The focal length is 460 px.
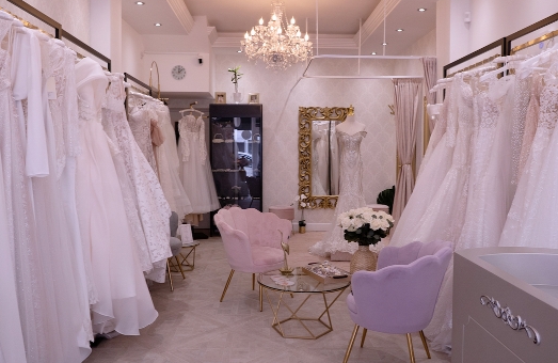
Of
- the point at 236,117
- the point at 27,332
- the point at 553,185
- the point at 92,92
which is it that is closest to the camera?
the point at 27,332

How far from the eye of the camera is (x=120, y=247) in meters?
2.86

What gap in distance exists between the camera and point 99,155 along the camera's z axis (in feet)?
9.67

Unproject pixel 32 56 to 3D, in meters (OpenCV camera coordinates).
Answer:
(-1.21, -0.62, 2.20)

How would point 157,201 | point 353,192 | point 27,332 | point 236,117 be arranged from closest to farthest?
point 27,332 → point 157,201 → point 353,192 → point 236,117

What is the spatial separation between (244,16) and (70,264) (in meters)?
4.93

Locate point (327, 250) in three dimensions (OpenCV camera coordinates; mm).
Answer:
(616, 885, 5891)

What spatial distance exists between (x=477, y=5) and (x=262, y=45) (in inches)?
87.5

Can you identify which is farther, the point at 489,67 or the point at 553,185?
the point at 489,67

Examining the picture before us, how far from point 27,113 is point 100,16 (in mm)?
2520

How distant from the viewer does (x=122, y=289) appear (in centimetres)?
284

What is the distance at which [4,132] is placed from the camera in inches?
81.8

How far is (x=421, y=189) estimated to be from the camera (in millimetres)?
3900

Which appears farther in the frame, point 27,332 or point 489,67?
point 489,67

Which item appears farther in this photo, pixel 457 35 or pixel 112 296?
pixel 457 35

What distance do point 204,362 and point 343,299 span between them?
1695 mm

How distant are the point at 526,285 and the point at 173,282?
4.06 m

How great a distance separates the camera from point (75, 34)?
13.2 ft

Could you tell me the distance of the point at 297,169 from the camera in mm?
7834

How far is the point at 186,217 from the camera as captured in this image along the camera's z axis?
6.60 meters

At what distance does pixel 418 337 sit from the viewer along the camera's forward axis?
3.40 meters

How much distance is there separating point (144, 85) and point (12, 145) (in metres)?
3.46

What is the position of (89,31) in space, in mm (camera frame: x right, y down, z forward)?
(-1846, -1457, 4363)
